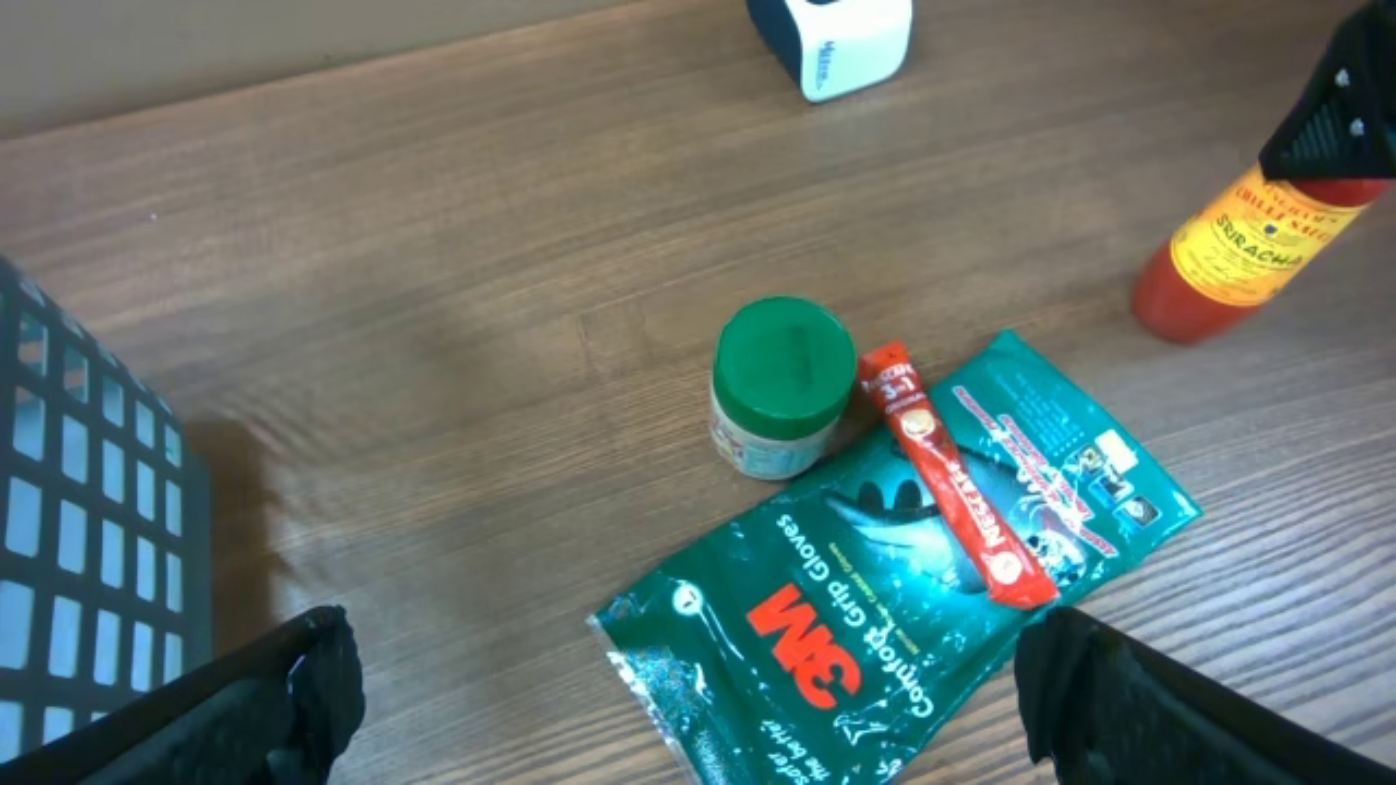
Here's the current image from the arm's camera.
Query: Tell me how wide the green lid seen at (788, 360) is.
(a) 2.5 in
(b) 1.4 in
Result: (a) 2.5 in
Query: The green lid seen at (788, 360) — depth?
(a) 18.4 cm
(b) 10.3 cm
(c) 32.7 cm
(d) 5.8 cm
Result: (c) 32.7 cm
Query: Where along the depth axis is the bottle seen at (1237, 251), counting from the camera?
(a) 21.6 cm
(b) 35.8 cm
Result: (b) 35.8 cm
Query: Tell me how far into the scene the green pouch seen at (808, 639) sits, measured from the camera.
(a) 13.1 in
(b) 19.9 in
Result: (a) 13.1 in
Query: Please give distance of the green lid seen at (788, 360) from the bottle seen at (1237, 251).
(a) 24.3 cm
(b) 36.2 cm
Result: (a) 24.3 cm
